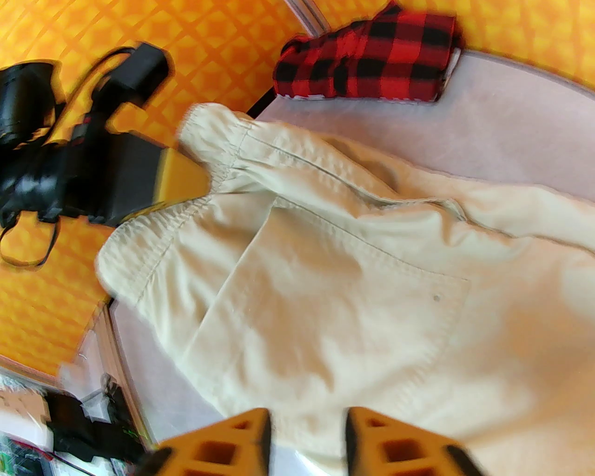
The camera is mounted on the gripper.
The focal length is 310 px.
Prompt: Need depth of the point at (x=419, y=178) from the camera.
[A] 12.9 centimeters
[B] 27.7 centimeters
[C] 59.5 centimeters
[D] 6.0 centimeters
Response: [B]

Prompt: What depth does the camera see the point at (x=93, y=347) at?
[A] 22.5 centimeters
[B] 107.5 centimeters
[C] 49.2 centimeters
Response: [C]

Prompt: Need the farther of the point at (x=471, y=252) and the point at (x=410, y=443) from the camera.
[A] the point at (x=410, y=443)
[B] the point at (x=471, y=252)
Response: [B]

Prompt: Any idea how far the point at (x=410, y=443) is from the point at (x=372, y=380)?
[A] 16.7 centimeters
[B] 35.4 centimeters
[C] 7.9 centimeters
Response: [A]

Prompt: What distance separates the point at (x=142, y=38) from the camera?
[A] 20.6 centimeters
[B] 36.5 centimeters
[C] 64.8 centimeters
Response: [B]

